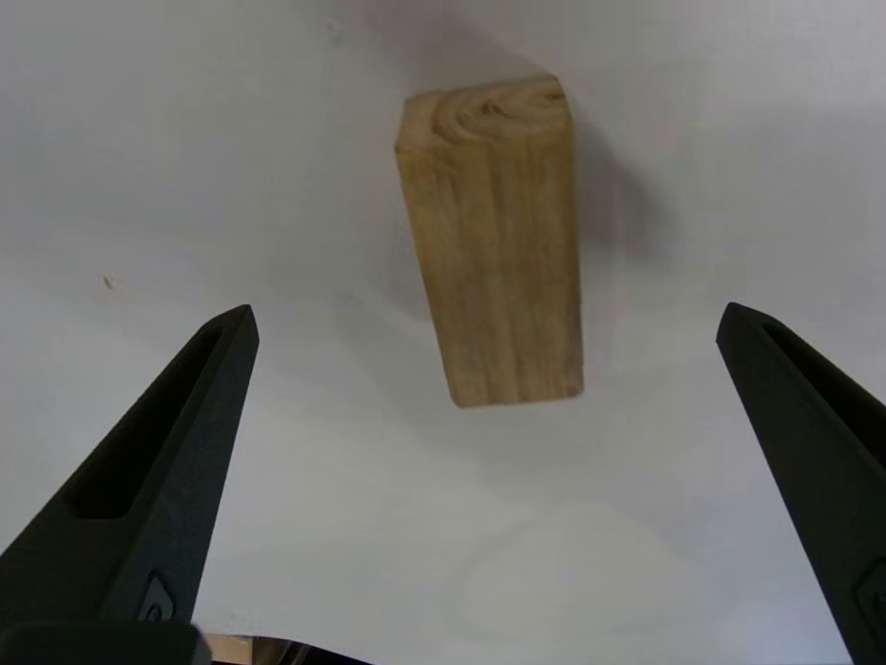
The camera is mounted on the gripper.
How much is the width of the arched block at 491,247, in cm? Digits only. 2.9
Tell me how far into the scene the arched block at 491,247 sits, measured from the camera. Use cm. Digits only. 10.9
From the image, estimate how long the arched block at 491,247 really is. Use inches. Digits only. 2.5
